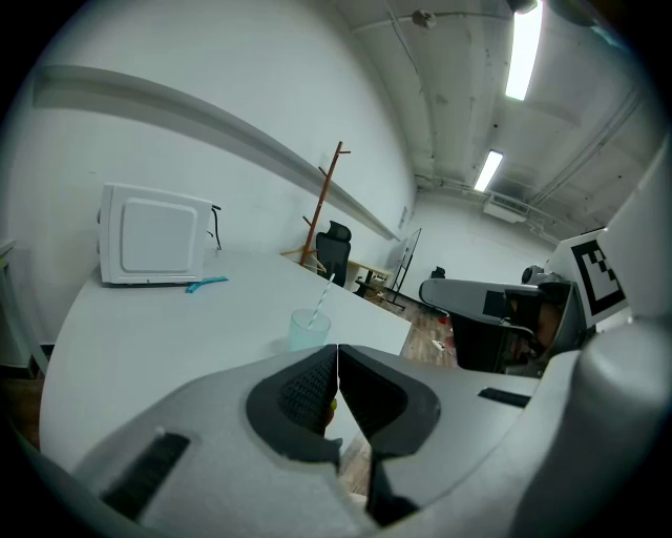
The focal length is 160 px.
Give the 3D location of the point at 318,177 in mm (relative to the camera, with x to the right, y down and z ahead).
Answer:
(-162, -855, 1344)

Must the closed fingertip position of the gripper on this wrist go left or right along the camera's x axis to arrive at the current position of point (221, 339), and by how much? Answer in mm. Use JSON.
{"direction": "left", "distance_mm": 243}

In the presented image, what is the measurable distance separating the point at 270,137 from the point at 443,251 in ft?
14.750

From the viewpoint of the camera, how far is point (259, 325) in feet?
1.183

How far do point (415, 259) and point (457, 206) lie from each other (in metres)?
1.899

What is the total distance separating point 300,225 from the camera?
1.438 m

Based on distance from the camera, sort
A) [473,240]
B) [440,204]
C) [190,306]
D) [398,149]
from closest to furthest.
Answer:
[190,306]
[398,149]
[473,240]
[440,204]

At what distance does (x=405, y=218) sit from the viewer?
3.917 m

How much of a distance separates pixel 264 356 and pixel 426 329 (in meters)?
3.038

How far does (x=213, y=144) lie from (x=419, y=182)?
4483 mm

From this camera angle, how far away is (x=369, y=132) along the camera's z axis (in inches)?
57.21

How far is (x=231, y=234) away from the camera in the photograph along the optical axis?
0.949 metres

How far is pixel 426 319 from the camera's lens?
3015 millimetres

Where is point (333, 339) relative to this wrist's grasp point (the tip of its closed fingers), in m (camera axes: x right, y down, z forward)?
(-0.016, 0.138, 0.298)

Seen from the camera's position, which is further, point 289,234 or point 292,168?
point 289,234

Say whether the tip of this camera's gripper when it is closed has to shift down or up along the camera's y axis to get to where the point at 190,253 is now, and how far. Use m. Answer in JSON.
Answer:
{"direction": "up", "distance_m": 0.096}

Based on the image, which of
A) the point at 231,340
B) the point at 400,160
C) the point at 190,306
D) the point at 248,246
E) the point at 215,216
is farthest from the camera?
the point at 400,160

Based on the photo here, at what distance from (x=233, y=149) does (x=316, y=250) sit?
907 millimetres

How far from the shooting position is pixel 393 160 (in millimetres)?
2159

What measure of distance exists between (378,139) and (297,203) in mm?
1417

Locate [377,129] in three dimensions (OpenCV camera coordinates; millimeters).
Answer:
(508, -1720, 1550)

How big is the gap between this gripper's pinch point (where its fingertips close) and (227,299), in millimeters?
436

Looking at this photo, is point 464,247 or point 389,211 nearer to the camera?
point 389,211

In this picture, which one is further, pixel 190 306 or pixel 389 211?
pixel 389 211

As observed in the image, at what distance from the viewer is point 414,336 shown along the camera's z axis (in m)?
2.153

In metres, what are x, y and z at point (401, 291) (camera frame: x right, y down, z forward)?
(1.904, 0.654, 4.396)

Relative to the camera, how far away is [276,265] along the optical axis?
0.894 meters
